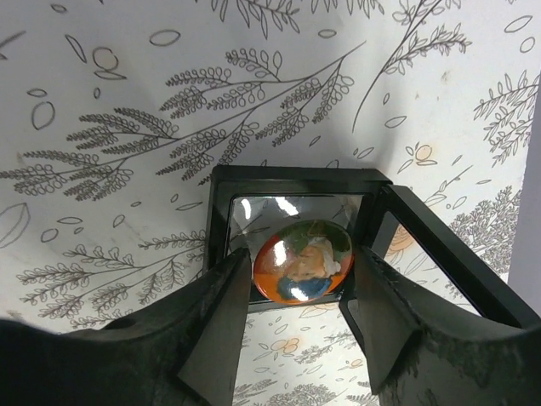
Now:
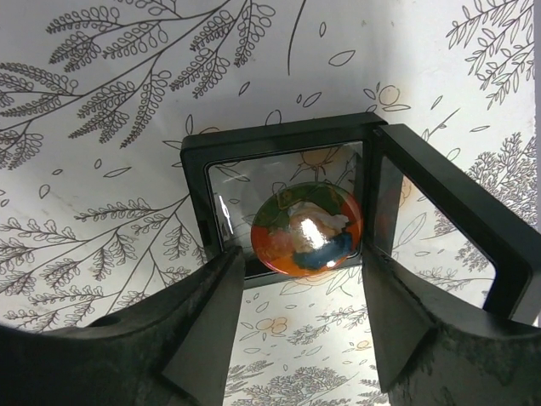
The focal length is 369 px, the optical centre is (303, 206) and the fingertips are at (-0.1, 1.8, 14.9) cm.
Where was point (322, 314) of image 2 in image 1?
[330, 335]
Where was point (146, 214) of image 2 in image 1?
[203, 244]
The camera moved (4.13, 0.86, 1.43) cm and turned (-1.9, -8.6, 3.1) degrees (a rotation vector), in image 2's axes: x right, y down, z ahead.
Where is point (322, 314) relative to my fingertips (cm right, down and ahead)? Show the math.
Same point in image 1: (330, 335)
Lens distortion: small
Corrected for the turn = (330, 335) rotated by (1.9, 8.6, -3.1) degrees = (393, 321)
Disparity in x = 393 - 322 = 71 px
Pixels from centre = 393 - 303 = 90 px
Depth = (focal length * move right - pixels from centre * move ahead) / disparity = (369 * 4.13 - 90 * 1.43) / 71 = (1523.97 - 128.7) / 71 = 1395.27 / 71 = 19.7 cm
Right of the camera = (x - centre x) * depth / focal length = (322 - 303) * 19.7 / 369 = 1.0 cm
Down from the camera = (y - centre y) * depth / focal length = (314 - 206) * 19.7 / 369 = 5.8 cm
Offset = (right, down, depth) - fingertips = (1.0, 5.8, 19.7) - (-0.1, 1.8, 14.9) = (1.1, 4.0, 4.8) cm
Would the fingertips close on that exact spot? no
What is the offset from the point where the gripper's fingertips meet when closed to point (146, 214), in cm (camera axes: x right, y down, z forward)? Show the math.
Same point in image 1: (203, 244)
Lens distortion: small
Corrected for the turn = (203, 244) rotated by (1.9, 8.6, -3.1) degrees = (263, 234)
Disparity in x = 263 - 146 = 117 px
Pixels from centre = 263 - 303 = -40 px
Depth = (focal length * move right - pixels from centre * move ahead) / disparity = (369 * 4.13 - (-40) * 1.43) / 117 = (1523.97 - (-57.2)) / 117 = 1581.17 / 117 = 13.5 cm
Right of the camera = (x - centre x) * depth / focal length = (146 - 303) * 13.5 / 369 = -5.7 cm
Down from the camera = (y - centre y) * depth / focal length = (214 - 206) * 13.5 / 369 = 0.3 cm
Offset = (right, down, depth) - fingertips = (-5.7, 0.3, 13.5) - (-0.1, 1.8, 14.9) = (-5.6, -1.5, -1.4) cm
Would the fingertips close on that exact spot? no
